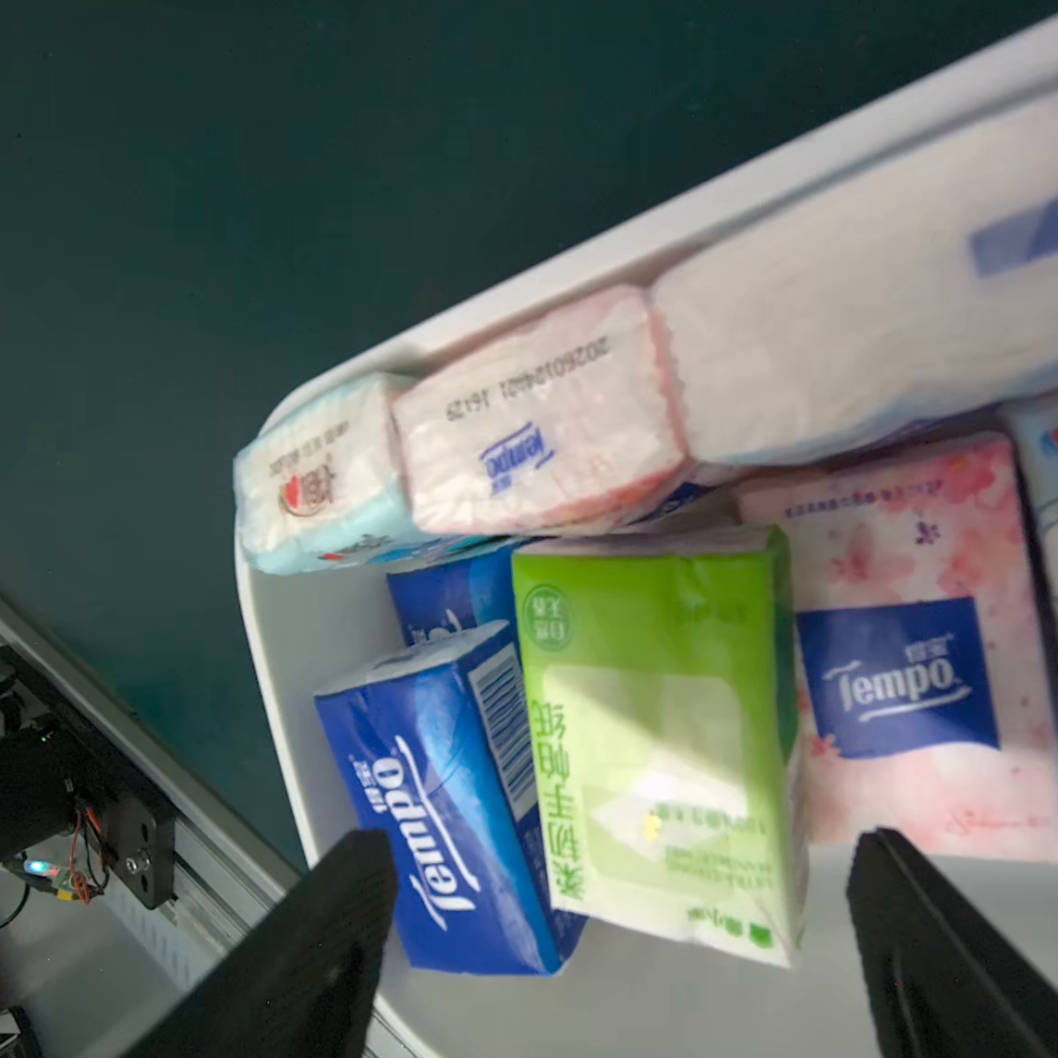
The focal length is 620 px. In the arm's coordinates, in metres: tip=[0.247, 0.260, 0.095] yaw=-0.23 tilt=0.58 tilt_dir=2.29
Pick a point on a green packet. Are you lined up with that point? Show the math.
Green packet: at (651, 737)
Going straight down, the gripper lands at: (685, 802)
Error right in the image: about -0.007 m
Error up in the image: about 0.011 m
Image right, in the arm's axes = (cos(yaw), sin(yaw)) = (cos(-0.23), sin(-0.23)) = (0.974, -0.228)
Image up, in the arm's axes = (-sin(yaw), cos(yaw)) = (0.228, 0.974)
Move = error right * image right + error up * image up = -0.007 * (0.974, -0.228) + 0.011 * (0.228, 0.974) = (-0.004, 0.012) m
Target = tip + move = (0.247, 0.260) + (-0.004, 0.012) = (0.243, 0.272) m
Distance to move = sqrt((-0.004)^2 + 0.012^2) = 0.013 m
Lined up (within 0.02 m)? 0.013 < 0.02, so yes
